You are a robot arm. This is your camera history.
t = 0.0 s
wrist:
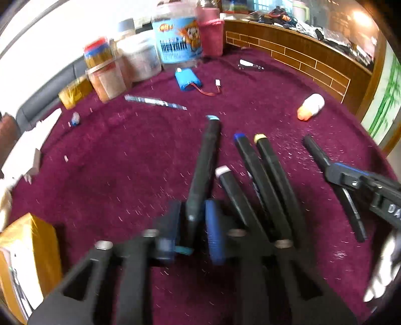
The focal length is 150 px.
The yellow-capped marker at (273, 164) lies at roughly 12 cm from the camera.
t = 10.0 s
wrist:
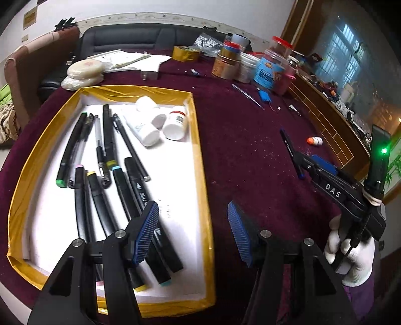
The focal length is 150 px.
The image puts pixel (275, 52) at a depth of 38 cm.
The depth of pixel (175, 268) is 13 cm.
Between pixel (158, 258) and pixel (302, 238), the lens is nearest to pixel (158, 258).
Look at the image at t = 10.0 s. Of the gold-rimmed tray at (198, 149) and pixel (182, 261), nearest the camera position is pixel (182, 261).
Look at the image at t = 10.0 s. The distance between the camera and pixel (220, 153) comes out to 25 cm.
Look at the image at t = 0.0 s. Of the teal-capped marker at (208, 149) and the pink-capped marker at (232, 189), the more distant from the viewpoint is the teal-capped marker.
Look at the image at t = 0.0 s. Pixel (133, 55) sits 24 cm from the camera.
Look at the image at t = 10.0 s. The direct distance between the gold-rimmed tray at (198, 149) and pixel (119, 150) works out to 11 cm.
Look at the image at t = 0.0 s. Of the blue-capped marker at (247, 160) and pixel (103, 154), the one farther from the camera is pixel (103, 154).
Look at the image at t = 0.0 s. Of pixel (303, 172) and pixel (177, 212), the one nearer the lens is pixel (177, 212).
